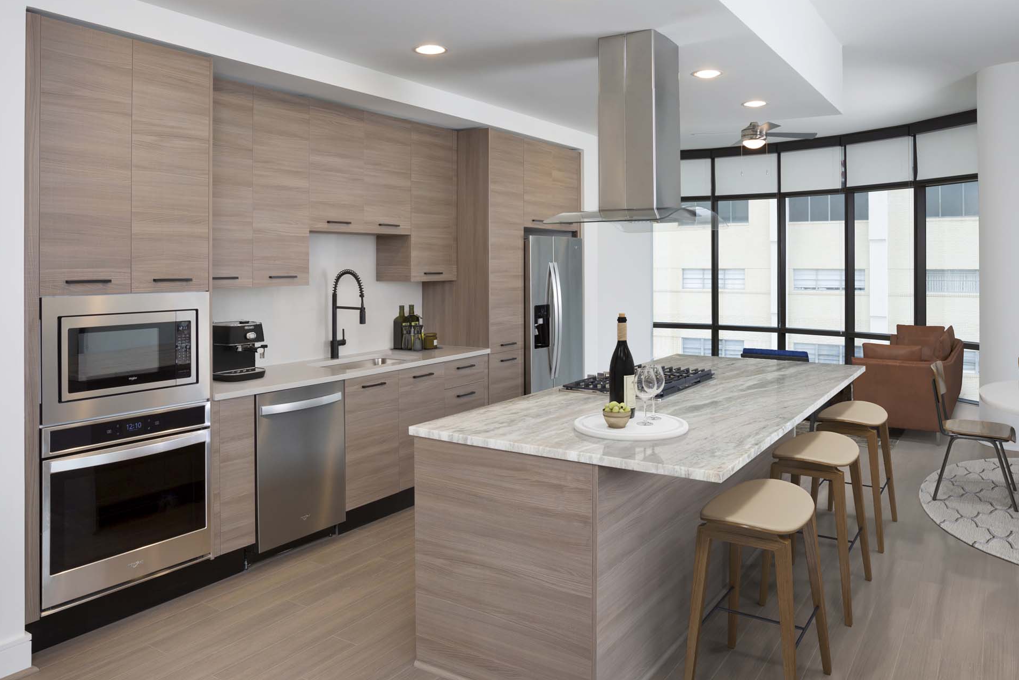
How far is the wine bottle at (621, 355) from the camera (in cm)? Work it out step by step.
Endpoints: (619, 313), (622, 402)
Physical span ≈ 34.0 cm
Apparent span = √((622 - 619)² + (402 - 313)²) = 89 px
Focal length ≈ 730 px
Distance = focal length × physical span / apparent span = 730 × 34.0 / 89 = 278.9 cm
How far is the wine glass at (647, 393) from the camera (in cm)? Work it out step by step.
Endpoints: (649, 364), (649, 424)
Physical span ≈ 21.8 cm
Apparent span = 424 - 364 = 60 px
Distance = focal length × physical span / apparent span = 730 × 21.8 / 60 = 265.2 cm
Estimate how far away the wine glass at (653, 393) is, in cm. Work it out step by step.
Endpoints: (656, 364), (650, 421)
Physical span ≈ 21.6 cm
Apparent span = √((656 - 650)² + (421 - 364)²) = 57 px
Distance = focal length × physical span / apparent span = 730 × 21.6 / 57 = 276.6 cm
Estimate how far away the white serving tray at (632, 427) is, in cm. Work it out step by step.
Endpoints: (573, 425), (689, 429)
Physical span ≈ 39.8 cm
Apparent span = √((689 - 573)² + (429 - 425)²) = 116 px
Distance = focal length × physical span / apparent span = 730 × 39.8 / 116 = 250.5 cm
